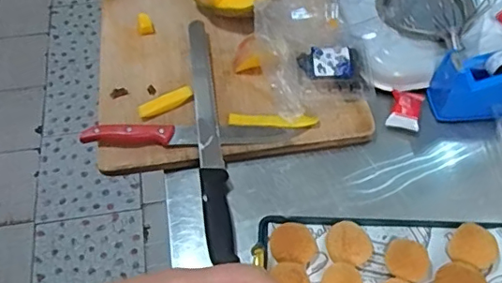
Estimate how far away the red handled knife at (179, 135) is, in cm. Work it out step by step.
Edges: (79, 135), (296, 135)
Actual size across the line of sight ≈ 27.7 cm
Size in pixels = 296 - 79 = 217 px
Focal length ≈ 530 px
Depth = focal length · actual size / size in pixels = 530 · 27.7 / 217 = 67.7 cm
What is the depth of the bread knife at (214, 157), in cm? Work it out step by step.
Edges: (193, 21), (224, 263)
Actual size across the line of sight ≈ 31.5 cm
Size in pixels = √((224 - 193)² + (263 - 21)²) = 244 px
Depth = focal length · actual size / size in pixels = 530 · 31.5 / 244 = 68.4 cm
